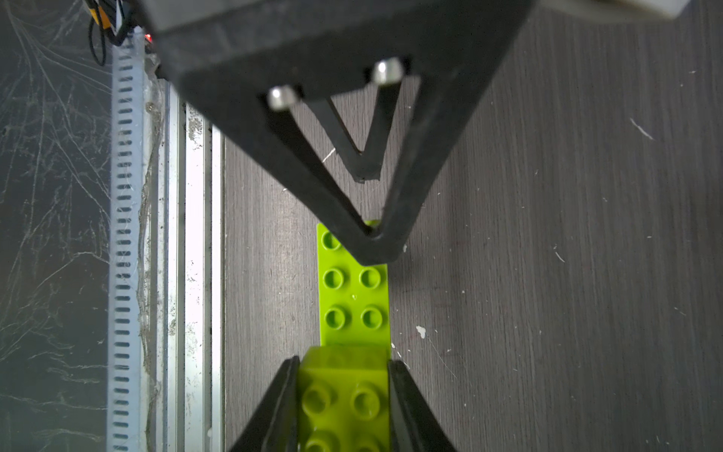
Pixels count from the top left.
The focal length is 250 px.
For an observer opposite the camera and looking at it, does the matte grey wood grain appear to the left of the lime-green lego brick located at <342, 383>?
yes
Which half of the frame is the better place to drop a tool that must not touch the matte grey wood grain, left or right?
left
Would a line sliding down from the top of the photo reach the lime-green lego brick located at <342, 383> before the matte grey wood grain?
no
